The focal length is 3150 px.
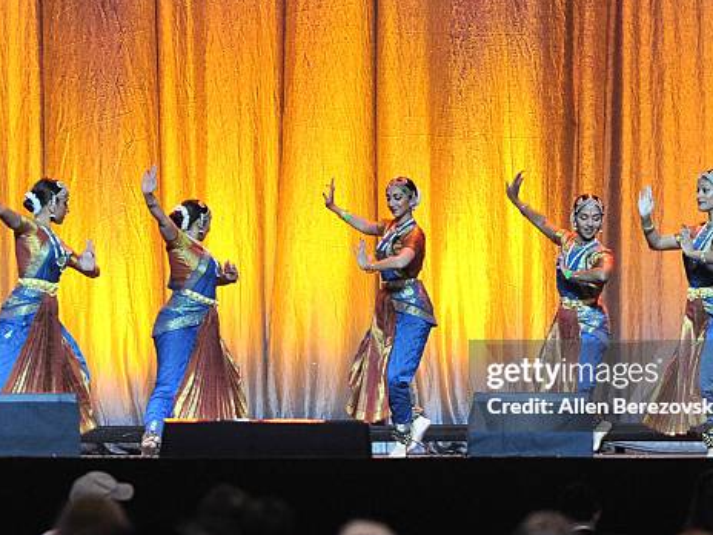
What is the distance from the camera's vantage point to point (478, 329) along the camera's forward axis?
1840 cm

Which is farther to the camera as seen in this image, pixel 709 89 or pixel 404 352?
pixel 709 89

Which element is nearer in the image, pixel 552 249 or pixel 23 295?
pixel 23 295

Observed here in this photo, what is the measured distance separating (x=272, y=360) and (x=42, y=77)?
2.10 meters

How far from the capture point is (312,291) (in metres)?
18.3

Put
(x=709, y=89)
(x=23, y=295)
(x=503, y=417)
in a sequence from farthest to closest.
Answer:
(x=709, y=89) → (x=23, y=295) → (x=503, y=417)

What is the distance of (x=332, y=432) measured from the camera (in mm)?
12191

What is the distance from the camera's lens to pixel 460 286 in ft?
60.1

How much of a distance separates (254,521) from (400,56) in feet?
39.0

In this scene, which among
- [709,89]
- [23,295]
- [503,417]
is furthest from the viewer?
[709,89]

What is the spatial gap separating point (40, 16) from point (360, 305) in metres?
2.48

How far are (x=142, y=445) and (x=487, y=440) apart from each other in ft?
10.4

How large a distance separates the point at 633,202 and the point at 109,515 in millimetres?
11698

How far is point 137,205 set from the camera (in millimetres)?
18282

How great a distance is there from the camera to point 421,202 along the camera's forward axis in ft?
59.9

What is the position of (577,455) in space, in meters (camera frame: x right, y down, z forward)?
(0.86, 0.73, 12.27)

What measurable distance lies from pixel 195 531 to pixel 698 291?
9.03m

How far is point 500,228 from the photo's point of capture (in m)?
18.3

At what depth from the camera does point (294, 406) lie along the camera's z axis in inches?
719

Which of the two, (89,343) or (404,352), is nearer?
(404,352)

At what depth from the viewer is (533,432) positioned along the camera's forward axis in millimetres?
12448

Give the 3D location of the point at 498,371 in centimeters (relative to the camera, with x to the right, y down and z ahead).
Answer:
(60, 44, 1326)

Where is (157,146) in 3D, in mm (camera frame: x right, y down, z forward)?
(-1155, -700, 18310)
